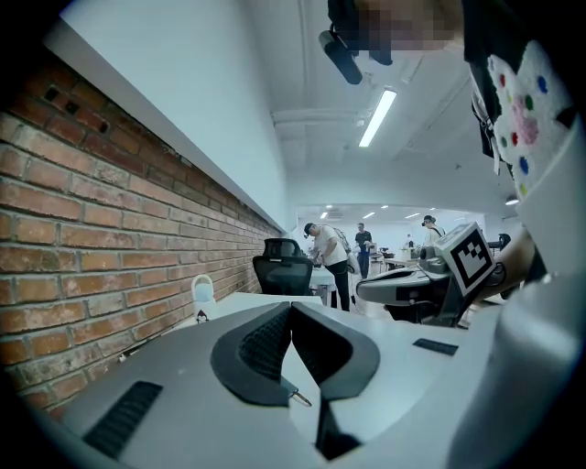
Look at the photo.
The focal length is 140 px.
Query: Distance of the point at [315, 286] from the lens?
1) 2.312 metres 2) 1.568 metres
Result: 2
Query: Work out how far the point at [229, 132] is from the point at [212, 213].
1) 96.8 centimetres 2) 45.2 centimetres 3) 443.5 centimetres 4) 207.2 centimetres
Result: 2
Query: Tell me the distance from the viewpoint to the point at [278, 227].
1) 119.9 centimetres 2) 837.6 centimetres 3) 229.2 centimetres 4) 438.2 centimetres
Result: 3
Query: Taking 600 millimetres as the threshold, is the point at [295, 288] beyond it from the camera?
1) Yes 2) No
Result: 1
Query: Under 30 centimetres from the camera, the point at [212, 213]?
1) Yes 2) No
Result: 2
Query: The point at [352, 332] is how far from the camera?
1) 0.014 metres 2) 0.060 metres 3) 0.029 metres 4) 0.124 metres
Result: 2
